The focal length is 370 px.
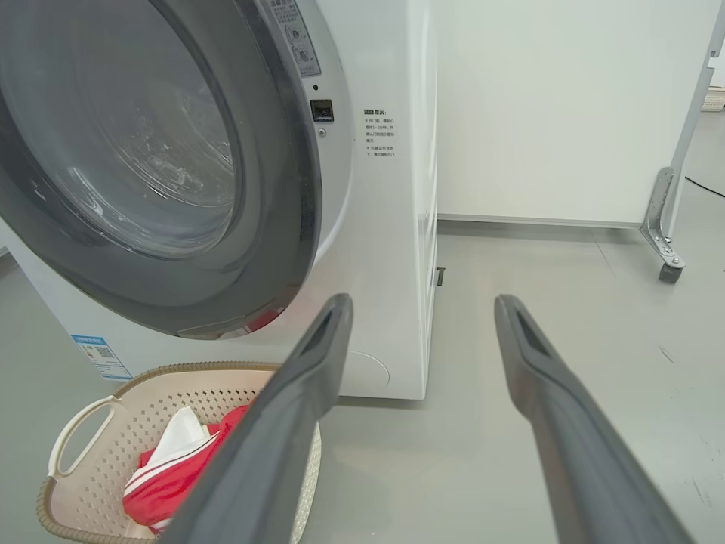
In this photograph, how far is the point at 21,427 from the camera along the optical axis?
63.9 centimetres

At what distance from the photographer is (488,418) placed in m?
0.550

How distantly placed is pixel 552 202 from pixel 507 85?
30.9 cm

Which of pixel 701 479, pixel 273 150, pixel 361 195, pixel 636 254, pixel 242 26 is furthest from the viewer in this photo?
pixel 636 254

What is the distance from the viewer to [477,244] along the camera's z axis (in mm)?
970

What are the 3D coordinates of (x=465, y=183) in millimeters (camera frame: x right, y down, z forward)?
(258, -223, 920)

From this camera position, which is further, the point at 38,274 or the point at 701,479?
the point at 38,274

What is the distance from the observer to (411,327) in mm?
470

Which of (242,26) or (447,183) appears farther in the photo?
(447,183)

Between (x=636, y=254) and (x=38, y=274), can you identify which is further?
(x=636, y=254)

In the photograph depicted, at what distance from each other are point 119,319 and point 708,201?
5.180 ft

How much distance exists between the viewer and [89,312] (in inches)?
22.35

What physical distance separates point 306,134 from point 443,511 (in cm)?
45.6

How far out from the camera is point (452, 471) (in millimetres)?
491

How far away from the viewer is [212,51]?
0.840 ft

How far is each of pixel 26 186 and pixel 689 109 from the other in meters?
1.108

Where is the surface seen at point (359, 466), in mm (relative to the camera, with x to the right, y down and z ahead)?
(-4, 267, 515)

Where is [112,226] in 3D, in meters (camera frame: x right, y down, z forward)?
(-0.290, -0.053, 0.463)

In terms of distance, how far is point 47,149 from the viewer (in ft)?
1.434

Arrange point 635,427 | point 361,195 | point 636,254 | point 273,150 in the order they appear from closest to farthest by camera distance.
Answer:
point 273,150, point 361,195, point 635,427, point 636,254

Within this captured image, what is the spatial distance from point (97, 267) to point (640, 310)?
91.6cm

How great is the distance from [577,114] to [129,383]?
0.932m

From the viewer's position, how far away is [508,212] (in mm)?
935
